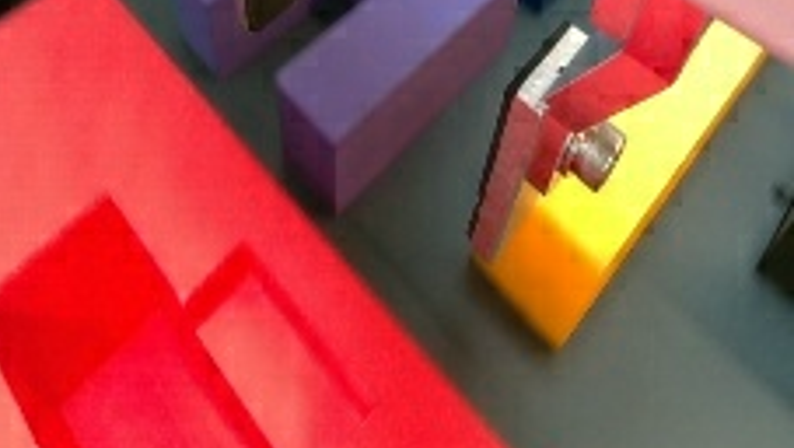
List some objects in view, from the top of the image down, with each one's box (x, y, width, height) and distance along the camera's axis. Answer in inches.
- yellow block: [479, 21, 287, 325], 5.8 in
- black plastic part: [756, 200, 38, 98], 6.8 in

